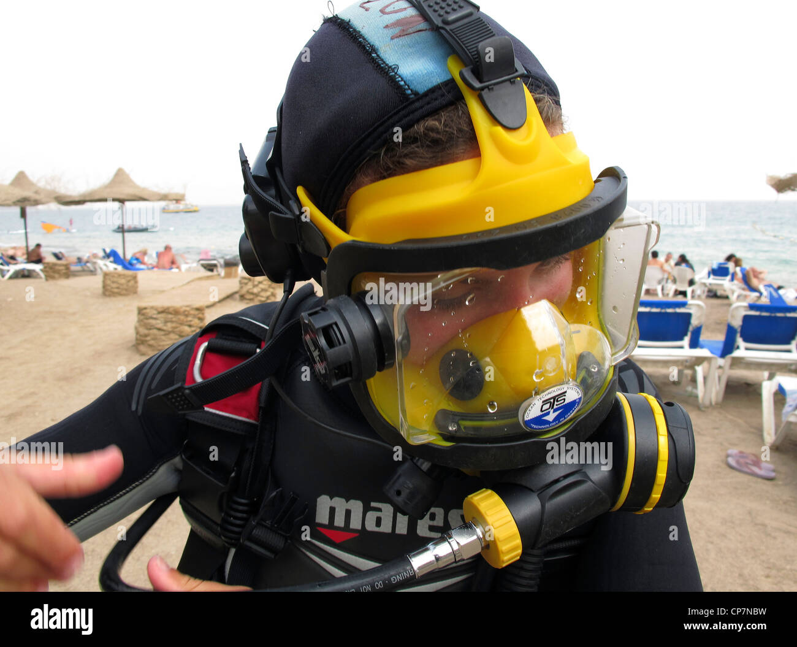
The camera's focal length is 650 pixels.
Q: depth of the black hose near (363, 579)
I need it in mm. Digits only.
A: 375
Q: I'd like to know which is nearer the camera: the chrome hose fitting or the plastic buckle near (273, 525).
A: chrome hose fitting
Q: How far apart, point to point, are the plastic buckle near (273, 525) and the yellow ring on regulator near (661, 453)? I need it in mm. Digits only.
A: 272
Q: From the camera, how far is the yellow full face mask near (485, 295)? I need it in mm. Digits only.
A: 402
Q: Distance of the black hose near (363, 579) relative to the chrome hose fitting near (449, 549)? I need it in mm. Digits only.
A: 53
